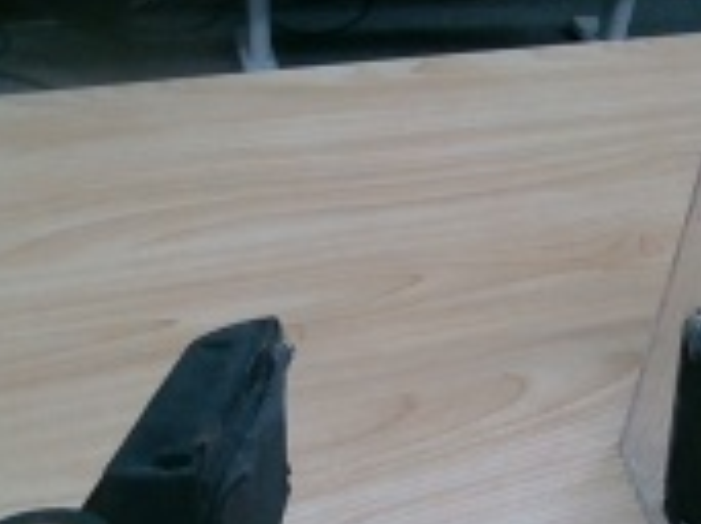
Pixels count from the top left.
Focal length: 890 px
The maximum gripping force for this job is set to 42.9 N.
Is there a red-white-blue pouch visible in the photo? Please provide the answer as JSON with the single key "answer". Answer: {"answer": "no"}
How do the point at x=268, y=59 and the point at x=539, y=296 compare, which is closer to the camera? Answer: The point at x=539, y=296
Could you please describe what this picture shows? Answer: The picture shows a light wood-grain tabletop with dark gripper fingers at the lower left and right edge, a clear panel-like edge on the right, and a dark background with pale metal legs at the top.
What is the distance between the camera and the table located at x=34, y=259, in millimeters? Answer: 358 millimetres
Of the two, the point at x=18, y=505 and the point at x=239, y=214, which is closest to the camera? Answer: The point at x=18, y=505
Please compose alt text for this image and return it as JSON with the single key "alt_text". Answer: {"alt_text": "Dark gripper fingers above a light wood-grain surface"}
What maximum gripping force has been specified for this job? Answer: 42.9 N
